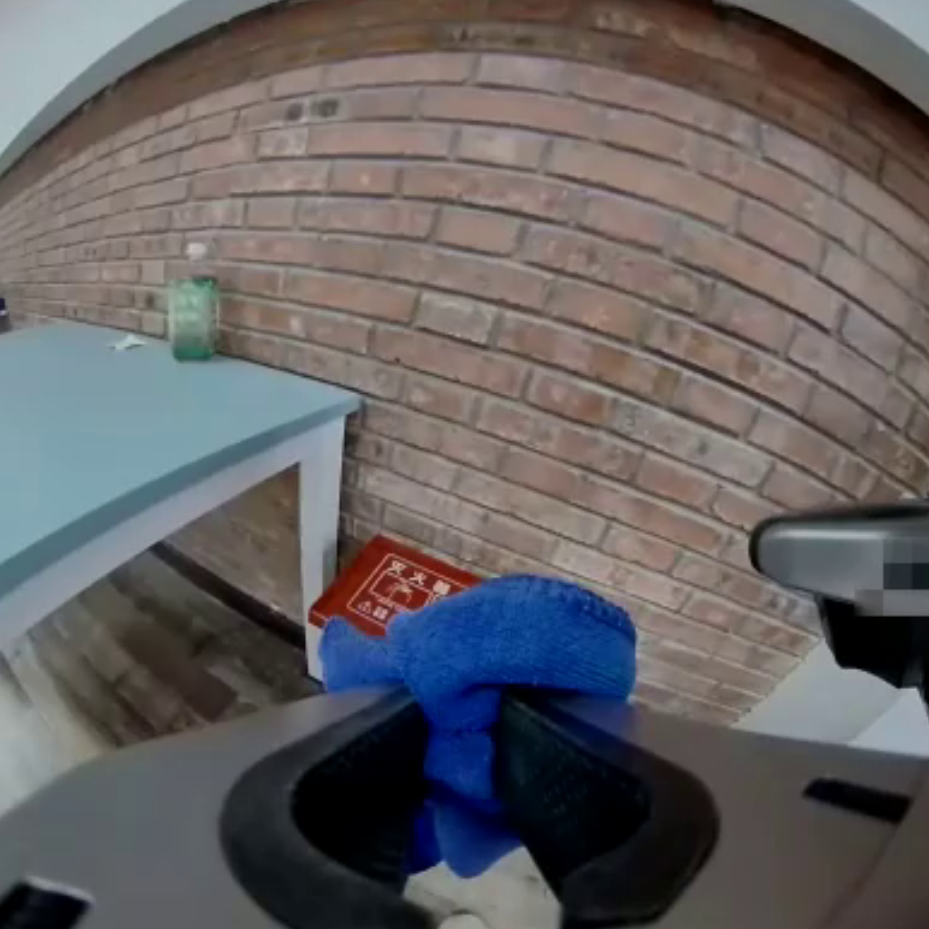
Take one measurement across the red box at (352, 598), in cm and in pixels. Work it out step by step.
Actual size ≈ 21.6 cm
Edge pixels: (308, 623), (431, 556)
Apparent size = sqrt((431 - 308)^2 + (623 - 556)^2) = 140 px
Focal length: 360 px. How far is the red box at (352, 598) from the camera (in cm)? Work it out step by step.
Depth = focal length * actual size / apparent size = 360 * 21.6 / 140 = 55.5 cm
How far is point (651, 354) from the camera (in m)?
0.417
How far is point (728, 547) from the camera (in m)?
0.488
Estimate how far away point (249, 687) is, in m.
0.817
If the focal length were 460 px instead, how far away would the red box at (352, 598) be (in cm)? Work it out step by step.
Depth = focal length * actual size / apparent size = 460 * 21.6 / 140 = 71.0 cm
